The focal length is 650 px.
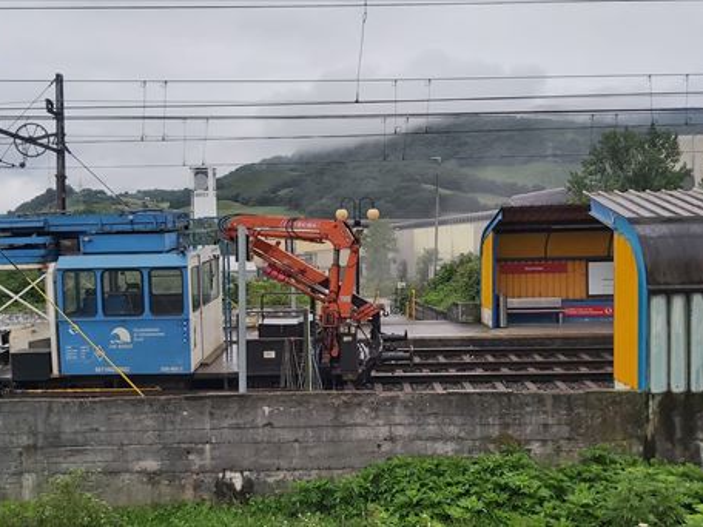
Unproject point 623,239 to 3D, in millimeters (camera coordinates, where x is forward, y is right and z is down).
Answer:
(10874, 4369, -385)

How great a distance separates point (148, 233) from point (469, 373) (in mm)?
6838

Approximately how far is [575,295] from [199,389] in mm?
11023

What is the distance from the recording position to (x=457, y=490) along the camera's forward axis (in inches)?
340

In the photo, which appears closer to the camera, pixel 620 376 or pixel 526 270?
pixel 620 376

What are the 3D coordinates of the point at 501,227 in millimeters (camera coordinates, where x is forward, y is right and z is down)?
(17659, 3963, -959)

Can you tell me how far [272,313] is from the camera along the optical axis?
14234mm

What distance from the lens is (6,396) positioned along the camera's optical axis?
1075 cm

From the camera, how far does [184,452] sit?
384 inches

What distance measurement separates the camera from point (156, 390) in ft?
35.8

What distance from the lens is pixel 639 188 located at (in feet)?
112

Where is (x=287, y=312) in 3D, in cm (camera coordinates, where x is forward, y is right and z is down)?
(1400, -138, 104)

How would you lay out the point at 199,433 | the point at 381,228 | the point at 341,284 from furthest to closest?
the point at 381,228 > the point at 341,284 > the point at 199,433

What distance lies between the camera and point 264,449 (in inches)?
387

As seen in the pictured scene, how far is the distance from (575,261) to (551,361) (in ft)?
15.5

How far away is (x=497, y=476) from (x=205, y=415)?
427 centimetres

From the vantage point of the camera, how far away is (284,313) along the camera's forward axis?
14.2m

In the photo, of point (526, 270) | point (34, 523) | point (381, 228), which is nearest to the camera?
point (34, 523)

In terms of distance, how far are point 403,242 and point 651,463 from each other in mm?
51061

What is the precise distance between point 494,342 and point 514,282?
8.66ft

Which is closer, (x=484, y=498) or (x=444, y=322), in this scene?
(x=484, y=498)

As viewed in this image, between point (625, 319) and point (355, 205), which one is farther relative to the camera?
point (355, 205)

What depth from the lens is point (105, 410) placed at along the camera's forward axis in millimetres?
9711
